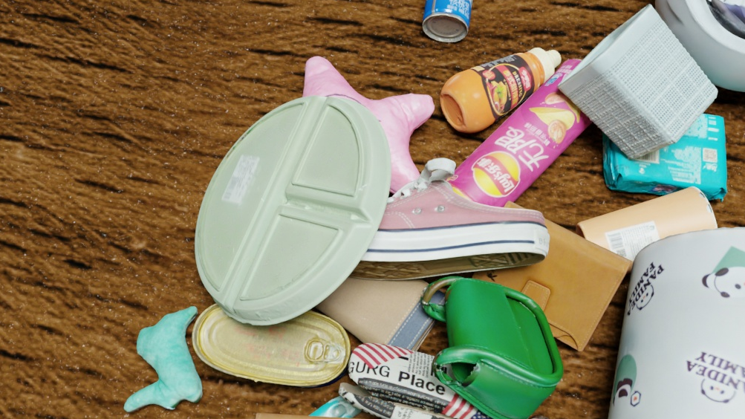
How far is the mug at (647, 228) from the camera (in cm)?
68.8
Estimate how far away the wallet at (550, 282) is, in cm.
66.9
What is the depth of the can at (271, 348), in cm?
65.3
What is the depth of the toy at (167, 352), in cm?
65.4
